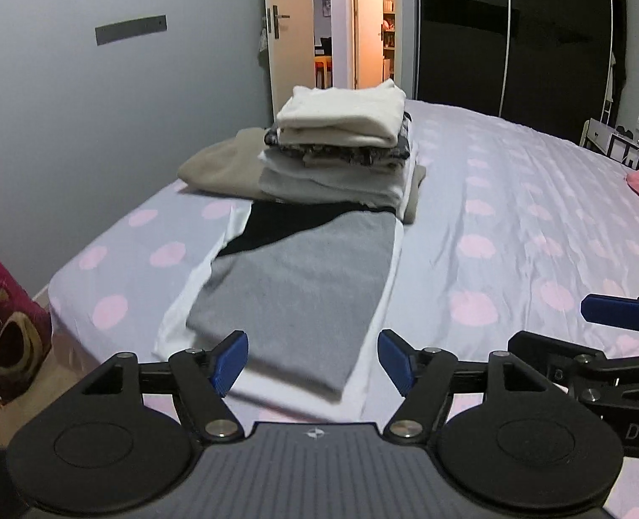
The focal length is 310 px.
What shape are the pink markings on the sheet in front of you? Round or oval dots
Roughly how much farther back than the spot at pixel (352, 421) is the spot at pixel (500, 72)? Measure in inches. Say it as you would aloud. sixty-six inches
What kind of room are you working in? A bedroom
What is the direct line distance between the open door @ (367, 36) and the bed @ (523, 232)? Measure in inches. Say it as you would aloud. one hundred sixty-nine inches
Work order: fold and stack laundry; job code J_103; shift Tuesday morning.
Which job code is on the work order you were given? The job code is J_103.
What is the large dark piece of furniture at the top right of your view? A black wardrobe
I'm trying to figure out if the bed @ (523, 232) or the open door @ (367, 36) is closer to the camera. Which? the bed
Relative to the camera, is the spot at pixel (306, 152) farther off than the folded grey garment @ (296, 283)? yes
